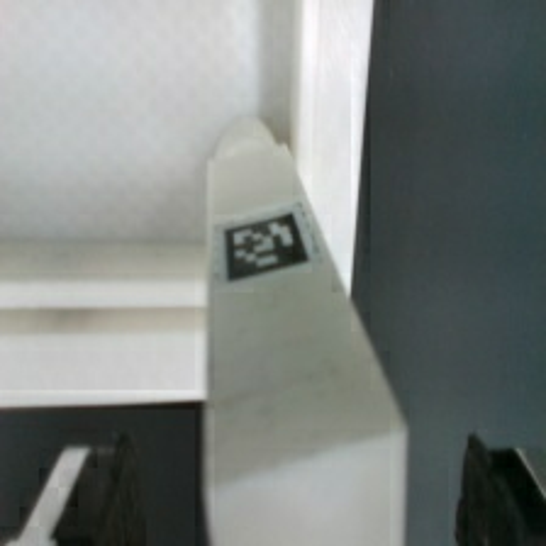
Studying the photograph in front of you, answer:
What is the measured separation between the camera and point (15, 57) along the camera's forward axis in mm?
164

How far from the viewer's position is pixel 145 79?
0.564ft

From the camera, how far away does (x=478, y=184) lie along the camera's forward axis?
0.202m

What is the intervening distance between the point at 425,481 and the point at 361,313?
0.267 feet

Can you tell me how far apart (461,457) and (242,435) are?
218 mm

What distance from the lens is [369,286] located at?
208 millimetres

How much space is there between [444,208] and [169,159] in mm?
141

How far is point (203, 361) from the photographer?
0.172 metres

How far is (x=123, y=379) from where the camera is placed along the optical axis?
0.169 m

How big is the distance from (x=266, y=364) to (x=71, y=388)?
129mm

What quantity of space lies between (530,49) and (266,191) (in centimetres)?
15.1

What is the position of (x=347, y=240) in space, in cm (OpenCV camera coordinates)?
(3.1, -0.7, 17.1)

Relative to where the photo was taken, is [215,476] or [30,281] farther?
[30,281]

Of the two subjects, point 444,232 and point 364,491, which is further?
point 444,232

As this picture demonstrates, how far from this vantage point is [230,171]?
0.449 ft

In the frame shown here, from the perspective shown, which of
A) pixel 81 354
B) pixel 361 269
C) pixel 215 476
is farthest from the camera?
pixel 361 269

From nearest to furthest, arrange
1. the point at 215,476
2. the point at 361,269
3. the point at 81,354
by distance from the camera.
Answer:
the point at 215,476, the point at 81,354, the point at 361,269

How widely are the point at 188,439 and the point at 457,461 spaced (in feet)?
0.536

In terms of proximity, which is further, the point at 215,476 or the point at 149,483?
the point at 149,483

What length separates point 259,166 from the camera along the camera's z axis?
0.449 feet

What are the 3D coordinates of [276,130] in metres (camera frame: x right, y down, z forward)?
(0.000, -0.037, 0.183)

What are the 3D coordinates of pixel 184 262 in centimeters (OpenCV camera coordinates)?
(-4.3, -0.2, 18.0)

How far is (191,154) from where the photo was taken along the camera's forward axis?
7.14 inches
